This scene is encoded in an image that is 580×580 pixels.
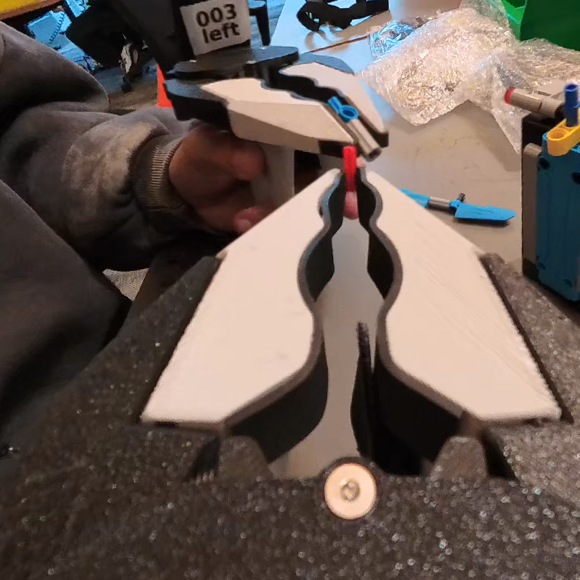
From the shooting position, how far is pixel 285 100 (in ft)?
0.543

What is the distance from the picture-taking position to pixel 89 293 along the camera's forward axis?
0.359 metres

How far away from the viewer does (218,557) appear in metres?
0.053

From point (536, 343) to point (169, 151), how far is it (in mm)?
290

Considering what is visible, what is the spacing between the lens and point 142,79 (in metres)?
3.241

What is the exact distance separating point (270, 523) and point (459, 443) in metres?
0.027

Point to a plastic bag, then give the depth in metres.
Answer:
[442,59], 0.379 metres

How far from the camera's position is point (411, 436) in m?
0.077

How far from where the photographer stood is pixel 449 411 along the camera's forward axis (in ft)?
0.215

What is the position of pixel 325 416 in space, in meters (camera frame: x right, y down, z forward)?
(0.021, 0.061, 0.232)

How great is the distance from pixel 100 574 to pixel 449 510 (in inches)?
1.49

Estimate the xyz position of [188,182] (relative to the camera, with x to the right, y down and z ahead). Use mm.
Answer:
(-64, -73, 287)

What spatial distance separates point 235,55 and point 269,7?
3.581 meters

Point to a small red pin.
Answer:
(348, 170)

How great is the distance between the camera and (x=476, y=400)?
6.6 centimetres

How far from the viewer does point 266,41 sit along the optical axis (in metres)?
1.415
